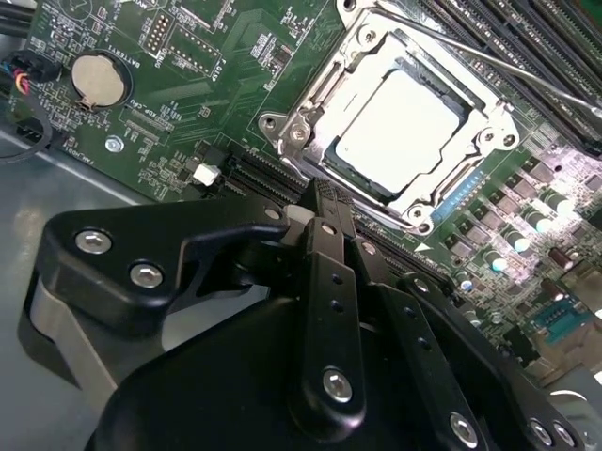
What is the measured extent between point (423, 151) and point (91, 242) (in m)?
0.14

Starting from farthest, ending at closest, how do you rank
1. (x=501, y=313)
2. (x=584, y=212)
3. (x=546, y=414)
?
(x=501, y=313), (x=584, y=212), (x=546, y=414)

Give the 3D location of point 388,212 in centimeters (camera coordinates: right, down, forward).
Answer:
(4.4, -0.5, 18.3)

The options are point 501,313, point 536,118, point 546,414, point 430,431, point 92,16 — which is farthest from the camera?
point 501,313

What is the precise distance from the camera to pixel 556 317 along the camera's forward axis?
218 millimetres

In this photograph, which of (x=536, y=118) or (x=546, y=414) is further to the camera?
(x=536, y=118)

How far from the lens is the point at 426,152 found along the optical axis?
0.16 m

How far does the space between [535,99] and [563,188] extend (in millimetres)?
52

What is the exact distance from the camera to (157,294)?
68 millimetres

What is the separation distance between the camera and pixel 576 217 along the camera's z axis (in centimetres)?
19.1

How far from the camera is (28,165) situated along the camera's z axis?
0.15 m

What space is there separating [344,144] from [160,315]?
0.11m

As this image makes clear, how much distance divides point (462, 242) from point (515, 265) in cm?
4.3

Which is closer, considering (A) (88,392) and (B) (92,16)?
(A) (88,392)

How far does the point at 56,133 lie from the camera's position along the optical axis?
6.22 inches

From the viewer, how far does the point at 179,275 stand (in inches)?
2.93

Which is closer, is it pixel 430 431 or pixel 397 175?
pixel 430 431

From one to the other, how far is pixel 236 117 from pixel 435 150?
3.49 inches

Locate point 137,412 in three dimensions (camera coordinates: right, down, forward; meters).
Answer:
(-0.022, 0.026, 0.051)

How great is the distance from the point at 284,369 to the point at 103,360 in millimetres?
31

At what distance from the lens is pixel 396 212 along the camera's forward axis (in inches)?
7.09

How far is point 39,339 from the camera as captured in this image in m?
0.07

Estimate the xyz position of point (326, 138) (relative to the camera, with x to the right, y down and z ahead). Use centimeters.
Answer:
(1.2, -3.6, 15.9)
